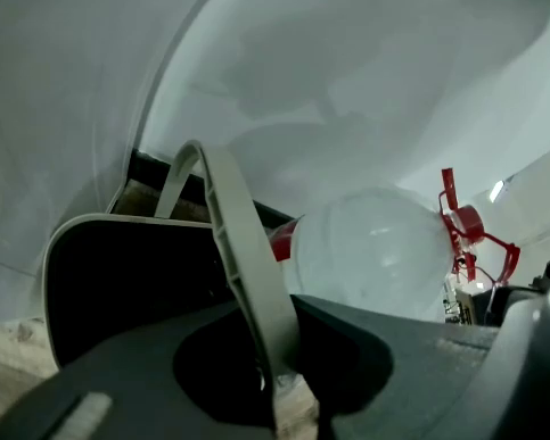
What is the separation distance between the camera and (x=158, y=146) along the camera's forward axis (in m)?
0.25

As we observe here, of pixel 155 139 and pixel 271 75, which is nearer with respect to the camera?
pixel 271 75

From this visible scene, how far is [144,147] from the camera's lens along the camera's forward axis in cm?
24.2

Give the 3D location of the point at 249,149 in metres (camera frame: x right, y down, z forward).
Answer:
(-0.044, -0.122, 0.281)

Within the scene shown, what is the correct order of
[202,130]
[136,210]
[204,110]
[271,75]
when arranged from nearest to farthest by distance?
[271,75] < [204,110] < [202,130] < [136,210]

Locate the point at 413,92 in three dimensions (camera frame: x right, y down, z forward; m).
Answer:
(0.218, -0.196, 0.182)

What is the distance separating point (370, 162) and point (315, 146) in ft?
0.44

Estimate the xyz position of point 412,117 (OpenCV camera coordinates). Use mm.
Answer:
(242, -177, 222)

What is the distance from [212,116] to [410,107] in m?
0.32

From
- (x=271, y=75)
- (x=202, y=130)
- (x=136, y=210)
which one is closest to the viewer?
(x=271, y=75)

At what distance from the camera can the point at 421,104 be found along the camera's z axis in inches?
7.74

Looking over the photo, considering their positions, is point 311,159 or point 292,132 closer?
point 292,132

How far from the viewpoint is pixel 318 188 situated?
39.1 cm

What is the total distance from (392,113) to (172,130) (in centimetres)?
35.9

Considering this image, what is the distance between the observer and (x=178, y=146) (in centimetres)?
25.7

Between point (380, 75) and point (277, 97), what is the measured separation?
0.15 meters

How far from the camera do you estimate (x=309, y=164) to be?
32.2cm

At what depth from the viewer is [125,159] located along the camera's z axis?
22.3 centimetres

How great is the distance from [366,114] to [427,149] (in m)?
0.20

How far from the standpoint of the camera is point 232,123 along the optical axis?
0.765 ft

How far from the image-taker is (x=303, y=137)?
0.870 feet

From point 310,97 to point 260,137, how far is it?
0.10 m

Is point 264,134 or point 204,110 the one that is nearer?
point 204,110
